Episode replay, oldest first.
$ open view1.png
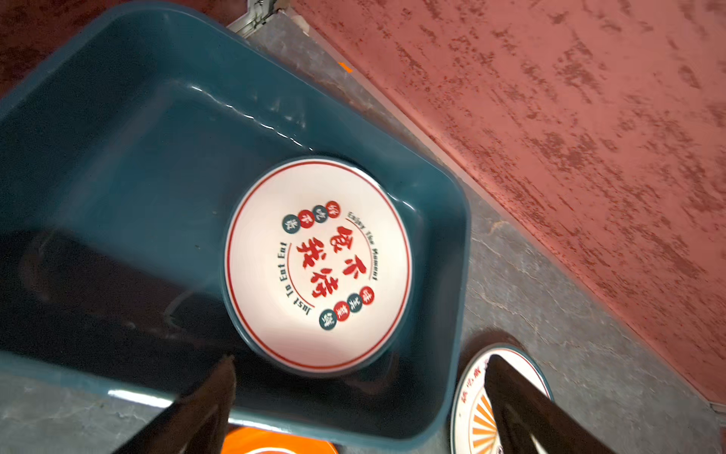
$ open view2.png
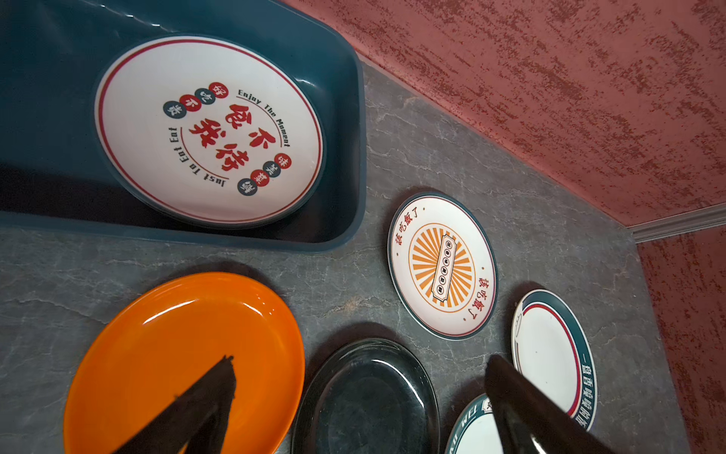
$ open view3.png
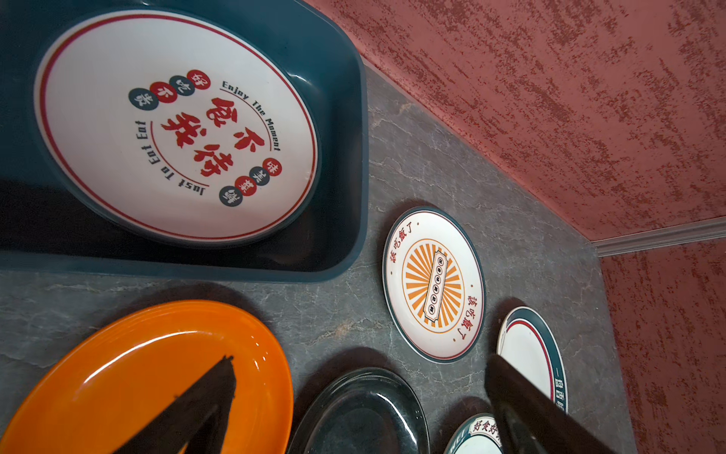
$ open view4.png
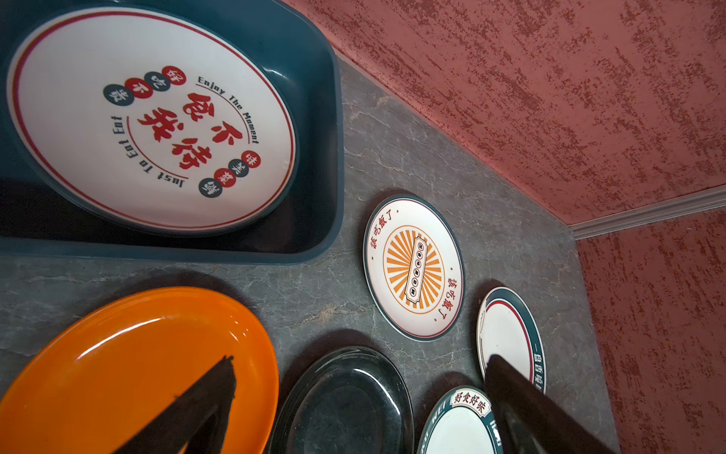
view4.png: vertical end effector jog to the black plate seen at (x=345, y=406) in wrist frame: down: 6.6 inches
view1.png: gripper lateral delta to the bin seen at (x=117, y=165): left: 8.1 inches
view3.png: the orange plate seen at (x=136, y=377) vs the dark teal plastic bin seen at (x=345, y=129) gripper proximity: the orange plate
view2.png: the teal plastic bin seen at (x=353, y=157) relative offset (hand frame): left: 0.1 inches, then up: 1.1 inches, then forward: 8.0 inches
